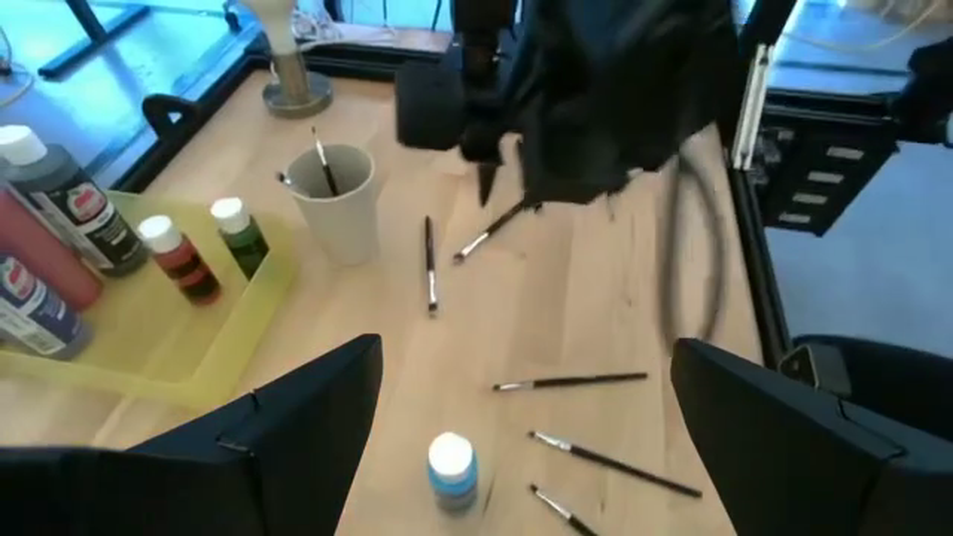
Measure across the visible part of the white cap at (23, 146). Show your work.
Actual span ≈ 3.1 cm
Opposite edges: (23, 125), (23, 164)
Span in the image = 164 - 125 = 39 px
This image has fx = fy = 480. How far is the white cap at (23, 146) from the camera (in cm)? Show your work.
Distance from the camera = focal length × actual span / span in the image = 480 × 3.1 / 39 = 38.2 cm
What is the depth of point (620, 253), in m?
0.531
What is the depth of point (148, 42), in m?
2.551
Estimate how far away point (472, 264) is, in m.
0.520
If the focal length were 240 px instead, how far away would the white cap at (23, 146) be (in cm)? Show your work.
Distance from the camera = focal length × actual span / span in the image = 240 × 3.1 / 39 = 19.1 cm
